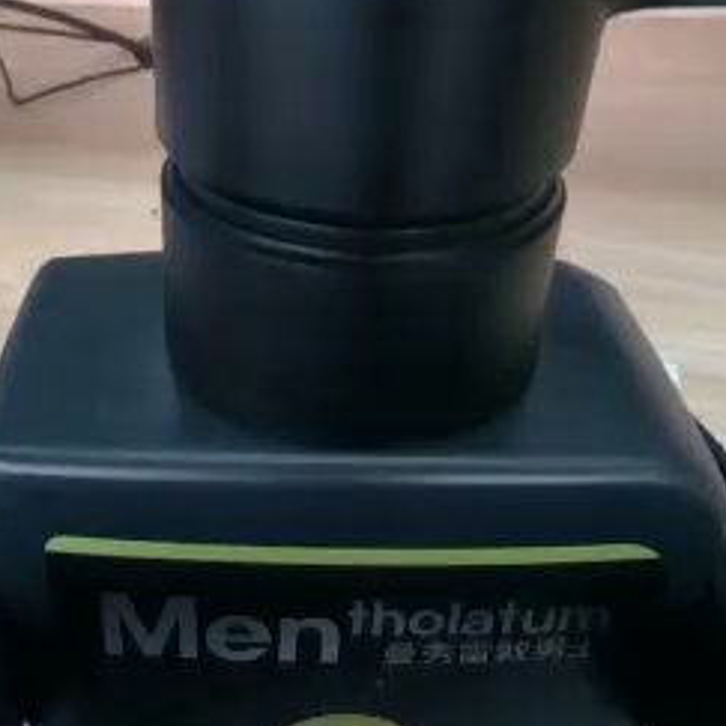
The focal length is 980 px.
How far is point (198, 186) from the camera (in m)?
0.078
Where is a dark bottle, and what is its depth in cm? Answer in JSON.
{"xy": [354, 500], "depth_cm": 8.2}
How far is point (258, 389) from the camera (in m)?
0.083
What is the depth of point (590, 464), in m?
0.081
